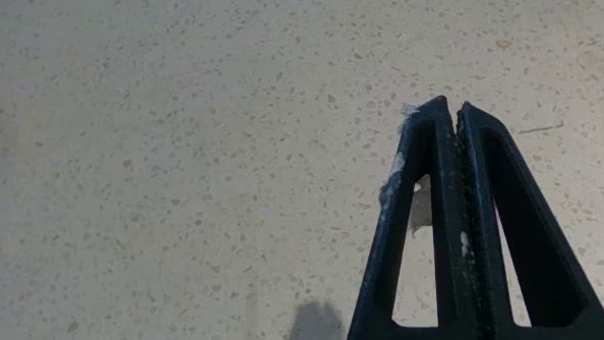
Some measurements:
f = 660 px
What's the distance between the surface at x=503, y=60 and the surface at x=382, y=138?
It comes to 3.4 in.

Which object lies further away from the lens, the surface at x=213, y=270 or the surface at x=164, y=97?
The surface at x=164, y=97 is further away.

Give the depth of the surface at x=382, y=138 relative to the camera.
Its depth is about 13.7 in.

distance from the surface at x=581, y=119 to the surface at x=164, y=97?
Roughly 9.1 in.

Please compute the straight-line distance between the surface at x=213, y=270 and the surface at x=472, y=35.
About 7.7 in, straight-line.

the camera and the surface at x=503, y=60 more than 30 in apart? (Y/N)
N

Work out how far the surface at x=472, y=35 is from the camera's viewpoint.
Estimated at 14.7 in.

